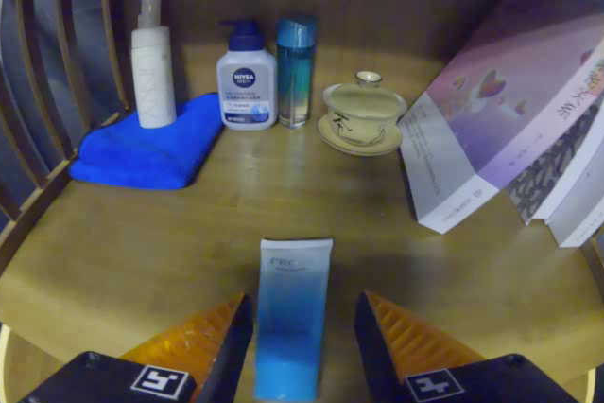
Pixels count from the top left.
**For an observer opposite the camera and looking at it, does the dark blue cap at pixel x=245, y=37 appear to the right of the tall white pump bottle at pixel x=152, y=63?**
no

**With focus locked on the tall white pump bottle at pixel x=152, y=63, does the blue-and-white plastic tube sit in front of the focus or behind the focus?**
in front of the focus

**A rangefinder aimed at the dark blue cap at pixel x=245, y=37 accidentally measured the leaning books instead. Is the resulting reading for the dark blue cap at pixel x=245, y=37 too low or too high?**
too low

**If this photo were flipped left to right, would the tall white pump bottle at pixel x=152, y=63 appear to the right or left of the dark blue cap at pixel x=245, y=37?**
right

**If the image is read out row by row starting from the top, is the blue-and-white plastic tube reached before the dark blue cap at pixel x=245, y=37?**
no

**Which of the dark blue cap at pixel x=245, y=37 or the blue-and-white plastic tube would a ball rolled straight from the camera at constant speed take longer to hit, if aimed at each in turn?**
the dark blue cap

